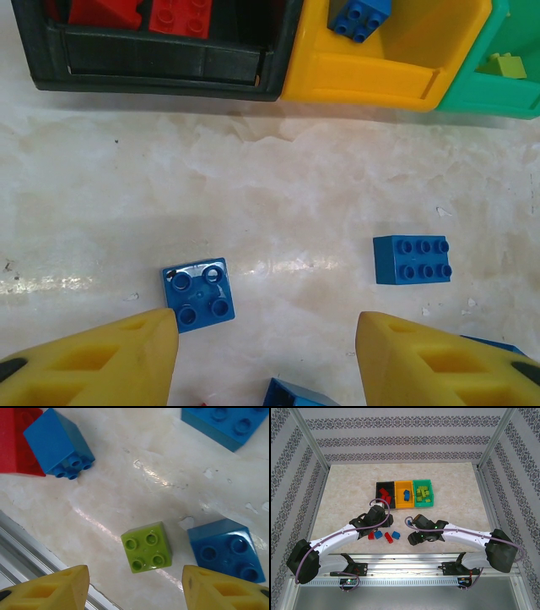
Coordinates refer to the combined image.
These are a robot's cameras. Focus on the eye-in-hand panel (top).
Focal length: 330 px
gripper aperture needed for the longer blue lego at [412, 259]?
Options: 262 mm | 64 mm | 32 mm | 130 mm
32 mm

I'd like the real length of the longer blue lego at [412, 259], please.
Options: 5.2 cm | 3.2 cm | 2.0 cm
5.2 cm

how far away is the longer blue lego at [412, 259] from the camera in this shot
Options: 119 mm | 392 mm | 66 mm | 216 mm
216 mm

